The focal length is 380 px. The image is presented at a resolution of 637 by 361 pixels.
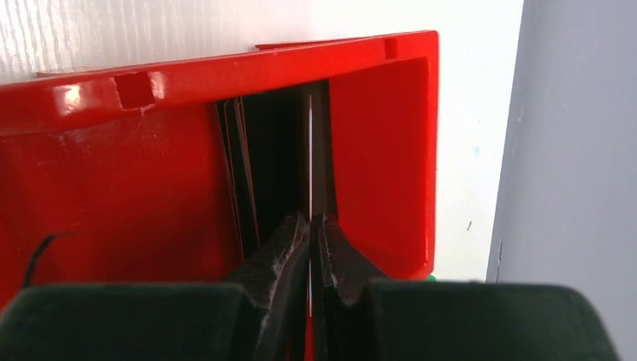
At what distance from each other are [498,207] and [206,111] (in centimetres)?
41.8

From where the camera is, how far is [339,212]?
0.213 metres

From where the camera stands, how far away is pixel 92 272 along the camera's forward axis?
147mm

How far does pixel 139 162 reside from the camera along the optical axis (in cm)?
15.0

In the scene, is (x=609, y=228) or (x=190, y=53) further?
(x=609, y=228)

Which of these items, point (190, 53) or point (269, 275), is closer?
point (269, 275)

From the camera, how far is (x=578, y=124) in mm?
414

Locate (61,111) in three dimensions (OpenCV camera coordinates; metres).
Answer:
(-0.048, -0.013, 0.068)

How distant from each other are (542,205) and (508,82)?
0.534 ft

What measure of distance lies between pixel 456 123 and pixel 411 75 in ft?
0.670

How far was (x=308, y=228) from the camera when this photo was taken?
11.7 centimetres

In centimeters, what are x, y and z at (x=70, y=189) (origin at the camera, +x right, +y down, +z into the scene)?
(-9.1, 0.3, 13.6)

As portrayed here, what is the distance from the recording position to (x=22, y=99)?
2.57 inches

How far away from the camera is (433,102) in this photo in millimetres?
158

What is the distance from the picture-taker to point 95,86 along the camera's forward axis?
0.231 feet

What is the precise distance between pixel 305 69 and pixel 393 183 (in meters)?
0.091

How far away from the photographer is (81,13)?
5.03 inches

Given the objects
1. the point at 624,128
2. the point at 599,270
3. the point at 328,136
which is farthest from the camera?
the point at 599,270

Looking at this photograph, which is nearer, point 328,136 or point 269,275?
point 269,275

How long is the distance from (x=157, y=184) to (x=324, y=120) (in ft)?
0.279

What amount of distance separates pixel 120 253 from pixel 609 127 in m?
0.467

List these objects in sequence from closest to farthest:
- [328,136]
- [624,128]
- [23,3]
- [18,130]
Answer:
1. [18,130]
2. [23,3]
3. [328,136]
4. [624,128]

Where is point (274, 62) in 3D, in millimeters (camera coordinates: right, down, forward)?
(-12, -31, 98)
